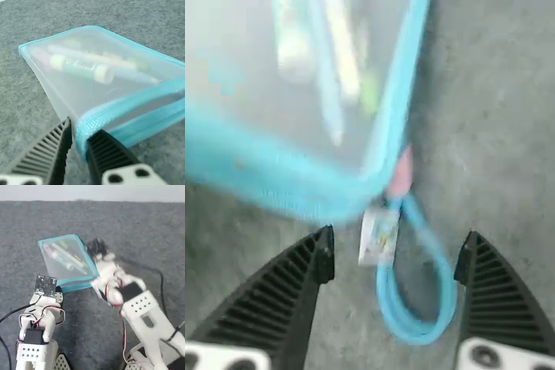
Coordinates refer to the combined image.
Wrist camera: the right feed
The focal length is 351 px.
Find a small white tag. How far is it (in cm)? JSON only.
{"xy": [378, 233], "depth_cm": 21.6}
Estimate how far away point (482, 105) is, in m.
0.24
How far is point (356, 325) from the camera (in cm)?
20.5
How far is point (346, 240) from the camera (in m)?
0.21
